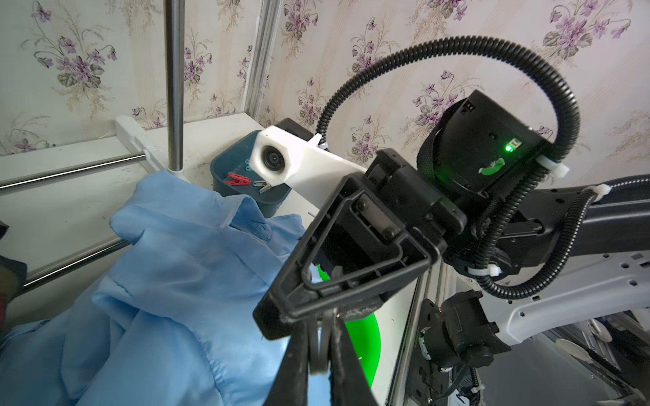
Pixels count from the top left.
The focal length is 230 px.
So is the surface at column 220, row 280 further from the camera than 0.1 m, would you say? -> yes
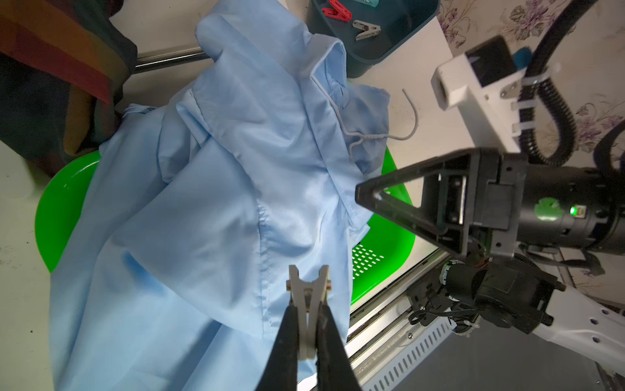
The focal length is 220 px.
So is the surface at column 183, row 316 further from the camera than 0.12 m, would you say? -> yes
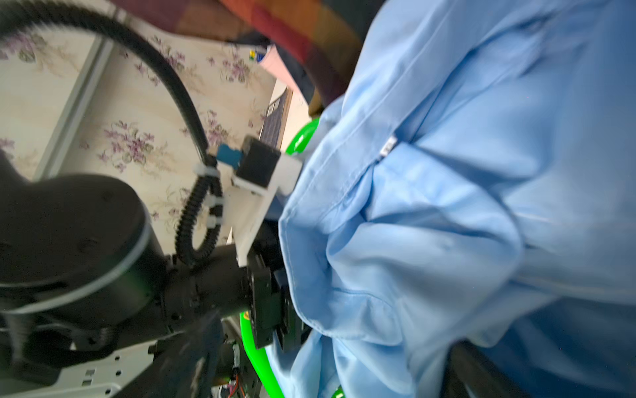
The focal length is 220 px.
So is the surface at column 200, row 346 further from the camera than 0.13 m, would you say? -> no
